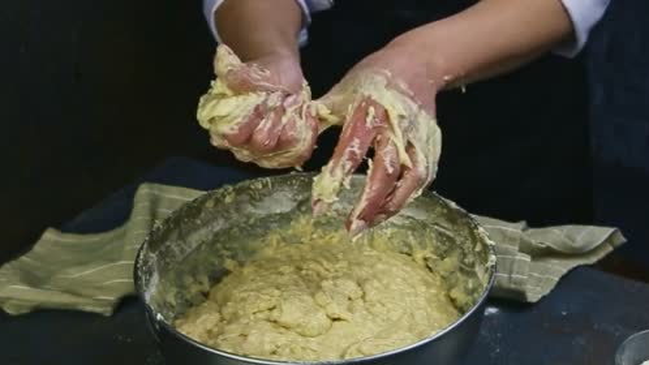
[request] how long is the dough in bowl located at (321, 301)
A) 82.6 centimetres
B) 22.4 centimetres
C) 43.0 centimetres
[reply] B) 22.4 centimetres
[request] Please report the distance between the lens and the dough in bowl located at (321, 301).
A) 207.4 centimetres
B) 111.3 centimetres
[reply] B) 111.3 centimetres
[request] please estimate depth for the bowl rim located at (331, 363)
A) 195.8 centimetres
B) 97.0 centimetres
C) 395.5 centimetres
[reply] B) 97.0 centimetres
[request] Taking depth into account, what's the distance between the bowl rim located at (331, 363) and the dough in bowl located at (321, 301)?
A) 14.8 centimetres
B) 23.2 centimetres
[reply] A) 14.8 centimetres
